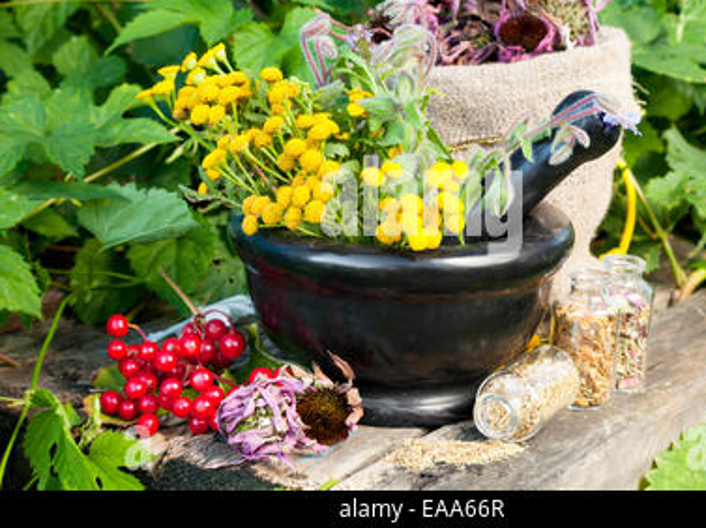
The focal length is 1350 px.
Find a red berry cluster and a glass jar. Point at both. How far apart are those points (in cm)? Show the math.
Red berry cluster: at (171, 373), depth ≈ 69.5 cm
Glass jar: at (588, 336), depth ≈ 70.1 cm
Offset in the image plane ≈ 21.6 cm
Depth offset = 70.1 - 69.5 = 0.6 cm
Straight-line distance = √(offset in the image plane² + depth offset²) = √(21.6² + 0.6²) = 21.6 cm
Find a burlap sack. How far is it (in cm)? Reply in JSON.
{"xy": [534, 102], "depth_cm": 73.0}
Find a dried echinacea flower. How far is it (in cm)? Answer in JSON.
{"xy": [291, 414], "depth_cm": 63.2}
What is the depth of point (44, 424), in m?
0.665
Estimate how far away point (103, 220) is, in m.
0.774
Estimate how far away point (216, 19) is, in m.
0.830
